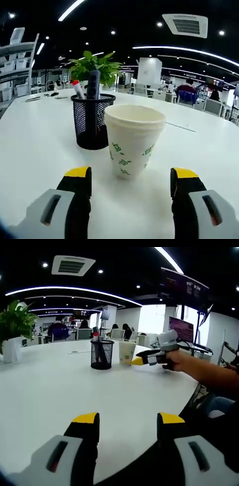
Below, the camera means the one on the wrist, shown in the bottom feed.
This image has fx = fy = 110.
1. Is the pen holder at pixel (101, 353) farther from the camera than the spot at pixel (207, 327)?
no
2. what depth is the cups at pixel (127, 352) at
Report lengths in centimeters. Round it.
42 cm
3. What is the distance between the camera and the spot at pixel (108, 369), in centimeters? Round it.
39 cm
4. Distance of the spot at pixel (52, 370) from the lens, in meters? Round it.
0.33 m
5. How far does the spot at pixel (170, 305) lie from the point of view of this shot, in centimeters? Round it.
414 cm
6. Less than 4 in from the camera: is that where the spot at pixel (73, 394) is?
no
